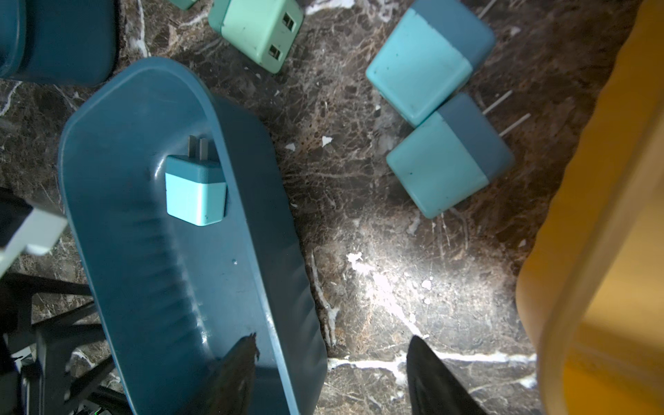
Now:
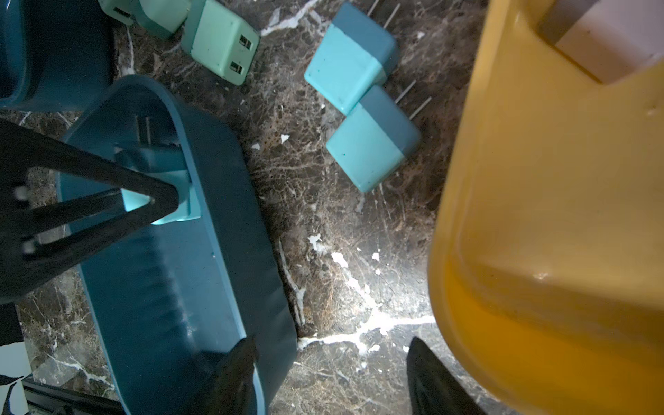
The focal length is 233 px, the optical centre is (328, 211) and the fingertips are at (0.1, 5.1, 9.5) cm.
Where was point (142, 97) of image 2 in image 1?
[167, 84]
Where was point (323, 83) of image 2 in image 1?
[391, 84]
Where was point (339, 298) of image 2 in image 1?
[378, 323]
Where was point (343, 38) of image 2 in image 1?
[426, 30]
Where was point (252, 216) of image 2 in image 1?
[287, 227]
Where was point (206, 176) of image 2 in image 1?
[243, 182]
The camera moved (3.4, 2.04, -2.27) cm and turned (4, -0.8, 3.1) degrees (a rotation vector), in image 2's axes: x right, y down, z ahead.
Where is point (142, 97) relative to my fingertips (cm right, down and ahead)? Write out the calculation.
Match in image 1: (167, 84)
Lens distortion: small
With the camera's turn undone = (167, 84) rotated by (-4, 0.8, -3.1) degrees = (171, 114)
Disparity in x = 171 - 142 = 29 px
Pixels from centre = 171 - 328 = -157 px
Depth = (focal length × move right - pixels from centre × move ahead) / disparity = (233 × 3.4 - (-157) × (-2.27)) / 29 = (792.2 - 356.39) / 29 = 435.81 / 29 = 15.0 cm
Right of the camera ≈ -12.0 cm
Down from the camera ≈ -6.8 cm
Offset = (right, down, depth) - fingertips = (-12.0, -6.8, 15.0) - (0.1, 5.1, 9.5) = (-12.1, -11.9, 5.5) cm
If I closed now, would that point be between the fingertips? no
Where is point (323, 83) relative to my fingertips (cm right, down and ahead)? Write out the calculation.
Match in image 1: (391, 84)
Lens distortion: small
With the camera's turn undone = (391, 84) rotated by (-4, 0.8, -3.1) degrees = (386, 101)
Disparity in x = 386 - 323 = 63 px
Pixels from centre = 386 - 328 = 58 px
Depth = (focal length × move right - pixels from centre × move ahead) / disparity = (233 × 3.4 - 58 × (-2.27)) / 63 = (792.2 - (-131.66)) / 63 = 923.86 / 63 = 14.7 cm
Right of the camera ≈ -0.4 cm
Down from the camera ≈ -7.5 cm
Offset = (right, down, depth) - fingertips = (-0.4, -7.5, 14.7) - (0.1, 5.1, 9.5) = (-0.5, -12.6, 5.2) cm
If I closed now, would that point be between the fingertips? no
